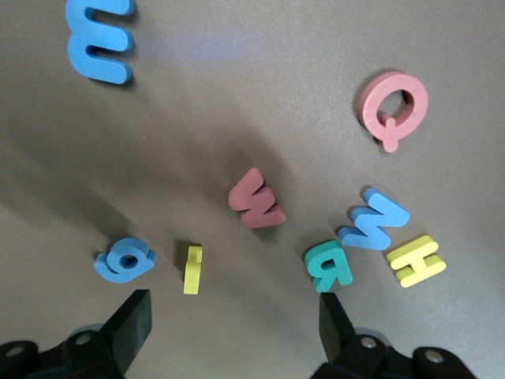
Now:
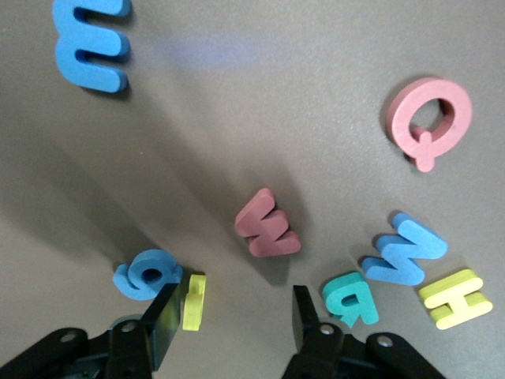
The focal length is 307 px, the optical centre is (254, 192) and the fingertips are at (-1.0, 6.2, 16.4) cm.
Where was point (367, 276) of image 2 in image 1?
[342, 243]
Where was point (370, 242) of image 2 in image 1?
[345, 213]
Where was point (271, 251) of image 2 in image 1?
[260, 223]
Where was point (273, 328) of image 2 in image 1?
[263, 290]
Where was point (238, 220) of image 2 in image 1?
[231, 196]
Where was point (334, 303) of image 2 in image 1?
[315, 267]
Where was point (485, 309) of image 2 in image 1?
[440, 269]
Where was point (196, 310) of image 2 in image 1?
[195, 276]
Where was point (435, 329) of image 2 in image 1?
[399, 287]
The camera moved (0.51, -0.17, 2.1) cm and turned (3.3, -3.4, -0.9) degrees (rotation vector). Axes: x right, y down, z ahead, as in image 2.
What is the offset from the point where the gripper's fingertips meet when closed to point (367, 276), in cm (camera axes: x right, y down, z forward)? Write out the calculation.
Same point in image 1: (342, 243)
Lens distortion: small
Corrected for the turn = (342, 243) rotated by (-3.3, 3.4, 0.9) degrees = (362, 264)
Shift in y = 264 - 276 = -12 px
Pixels from centre = 264 - 192 = 72 px
Depth = (focal length * move down - pixels from centre * move ahead) / shift = (307 * (-0.17) - 72 * 2.1) / (-12) = (-52.19 - 151.2) / (-12) = -203.39 / (-12) = 16.9 cm
Right of the camera = (x - centre x) * depth / focal length = (367 - 254) * 16.9 / 307 = 6.2 cm
Down from the camera = (y - centre y) * depth / focal length = (276 - 192) * 16.9 / 307 = 4.6 cm
Offset = (right, down, depth) - fingertips = (6.2, 4.6, 16.9) - (-1.0, 6.2, 16.4) = (7.2, -1.6, 0.5) cm
If I closed now, would that point be between the fingertips? no
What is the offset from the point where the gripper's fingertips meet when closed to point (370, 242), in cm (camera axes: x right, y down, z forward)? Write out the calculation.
Same point in image 1: (345, 213)
Lens distortion: small
Corrected for the turn = (345, 213) rotated by (-3.3, 3.4, 0.9) degrees = (365, 233)
Shift in y = 233 - 242 = -9 px, too small to triangulate
Depth by eye: about 16.0 cm
Right of the camera = (x - centre x) * depth / focal length = (370 - 254) * 16.0 / 307 = 6.0 cm
Down from the camera = (y - centre y) * depth / focal length = (242 - 192) * 16.0 / 307 = 2.6 cm
Offset = (right, down, depth) - fingertips = (6.0, 2.6, 16.0) - (-1.0, 6.2, 16.4) = (7.0, -3.6, -0.4) cm
If I closed now, would that point be between the fingertips? no
